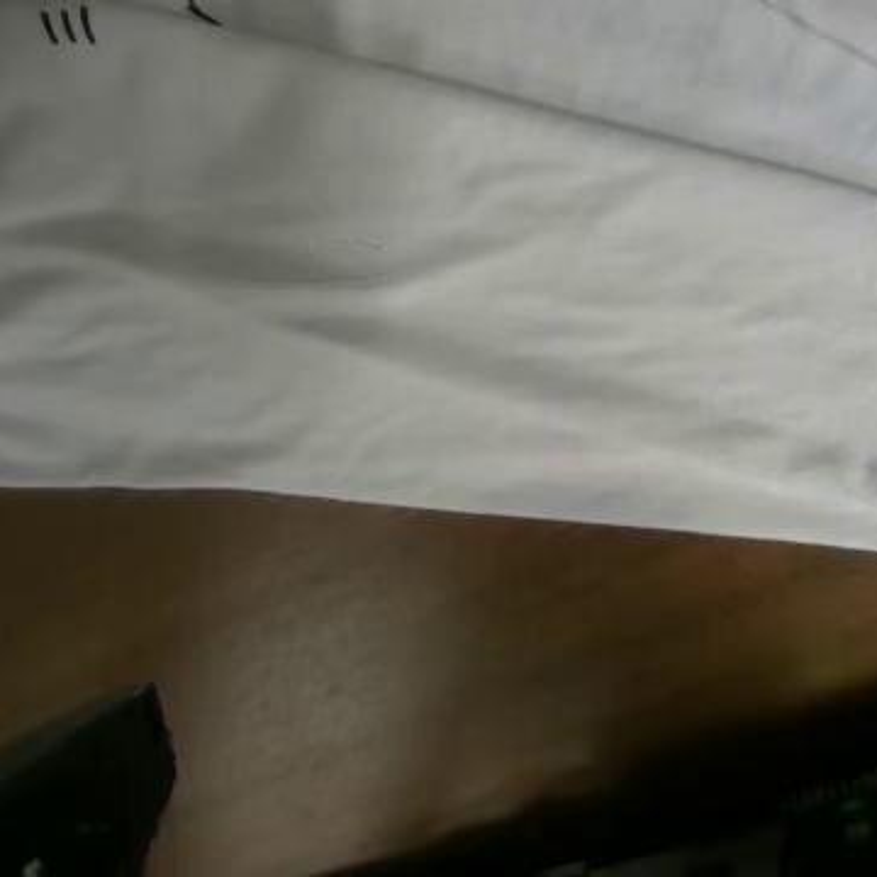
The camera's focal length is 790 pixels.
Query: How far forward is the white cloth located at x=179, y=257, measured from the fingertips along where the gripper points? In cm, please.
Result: 16.0
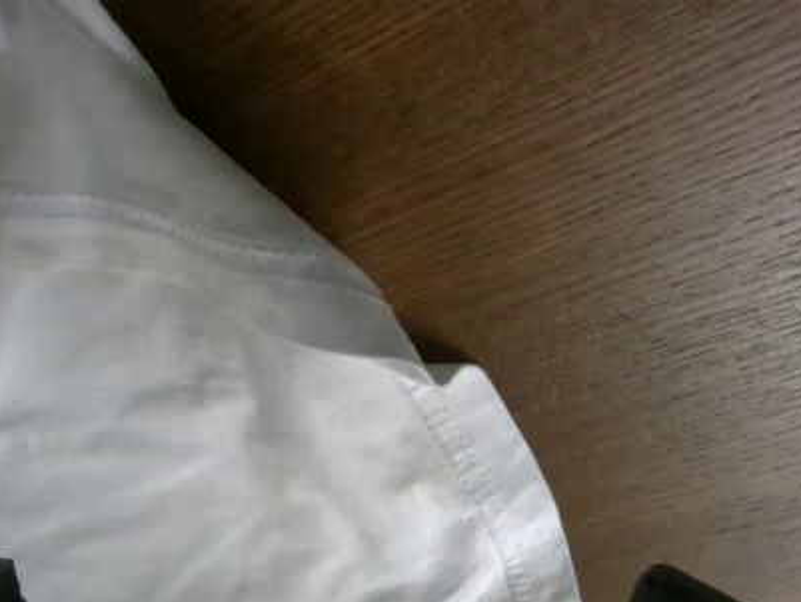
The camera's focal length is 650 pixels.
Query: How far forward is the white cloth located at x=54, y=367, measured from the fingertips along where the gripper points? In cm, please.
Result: 9.1
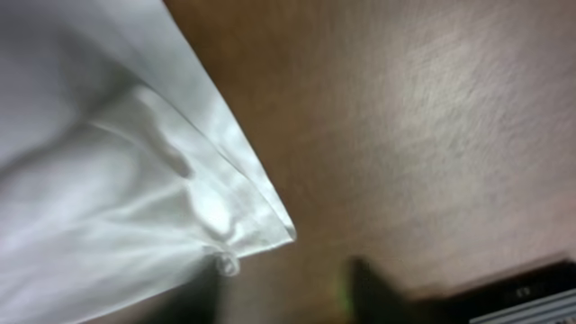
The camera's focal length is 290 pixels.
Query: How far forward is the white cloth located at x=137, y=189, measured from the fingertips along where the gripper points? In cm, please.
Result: 6.1
